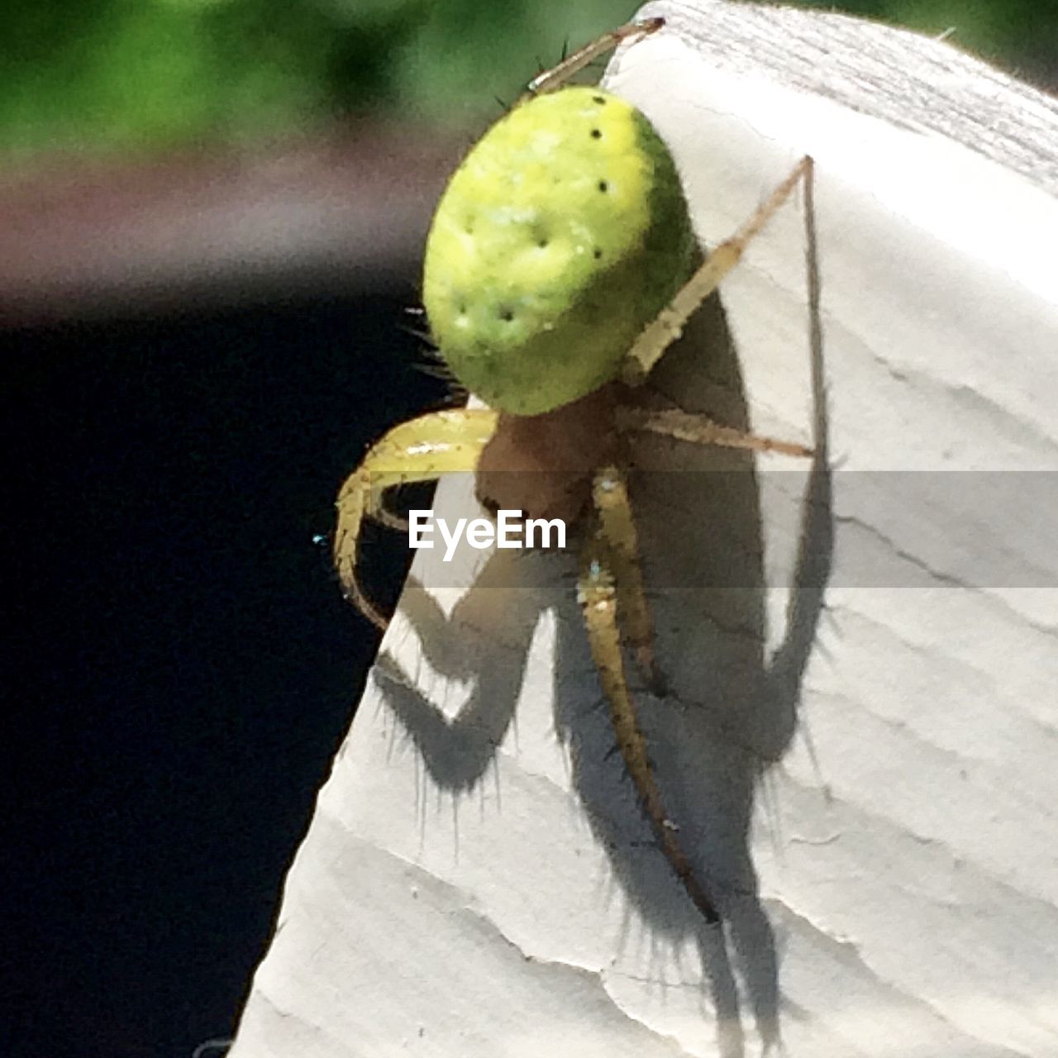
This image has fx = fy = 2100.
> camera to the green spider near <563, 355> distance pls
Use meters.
0.029 meters.
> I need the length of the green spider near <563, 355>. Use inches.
0.5 inches.
